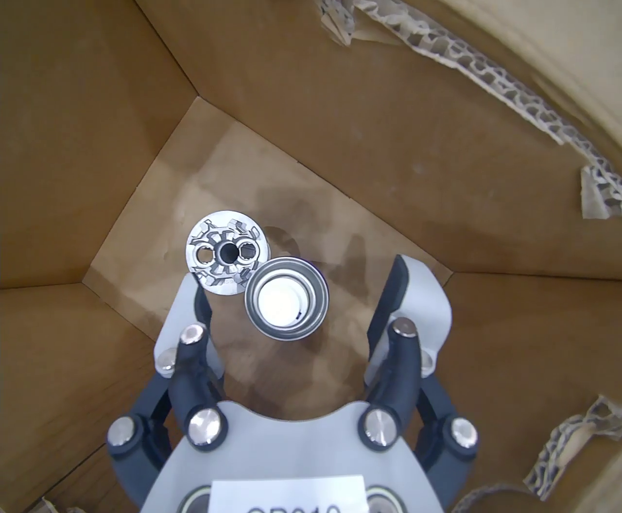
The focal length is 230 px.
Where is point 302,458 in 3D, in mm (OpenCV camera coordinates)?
(-1, 44, 50)

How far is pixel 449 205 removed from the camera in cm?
12.2

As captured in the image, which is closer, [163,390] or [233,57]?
[163,390]

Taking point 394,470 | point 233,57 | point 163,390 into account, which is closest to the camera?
point 394,470

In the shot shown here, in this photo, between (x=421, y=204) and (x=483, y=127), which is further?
(x=421, y=204)

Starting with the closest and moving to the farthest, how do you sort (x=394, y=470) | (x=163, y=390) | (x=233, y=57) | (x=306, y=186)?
(x=394, y=470), (x=163, y=390), (x=233, y=57), (x=306, y=186)

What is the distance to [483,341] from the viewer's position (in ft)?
0.43

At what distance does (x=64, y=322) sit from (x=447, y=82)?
10.80 inches

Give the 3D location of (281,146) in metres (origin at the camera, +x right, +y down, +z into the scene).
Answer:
(-0.022, -0.094, 0.205)

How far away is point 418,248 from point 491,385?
0.387 ft

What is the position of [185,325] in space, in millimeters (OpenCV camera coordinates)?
(-46, 27, 88)

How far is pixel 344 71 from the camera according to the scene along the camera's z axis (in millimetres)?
86

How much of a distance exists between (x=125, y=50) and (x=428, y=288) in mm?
227

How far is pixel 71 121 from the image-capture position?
0.14 meters

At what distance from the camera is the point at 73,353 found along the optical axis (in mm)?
157

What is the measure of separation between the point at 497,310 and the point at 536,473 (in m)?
0.09

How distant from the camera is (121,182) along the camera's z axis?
20.3 centimetres

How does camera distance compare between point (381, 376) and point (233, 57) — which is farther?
point (233, 57)

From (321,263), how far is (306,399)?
0.12m

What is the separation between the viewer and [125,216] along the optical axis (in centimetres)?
21.8

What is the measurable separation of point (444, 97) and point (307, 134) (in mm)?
98

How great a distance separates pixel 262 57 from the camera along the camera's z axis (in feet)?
0.36

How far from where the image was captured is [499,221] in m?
0.11
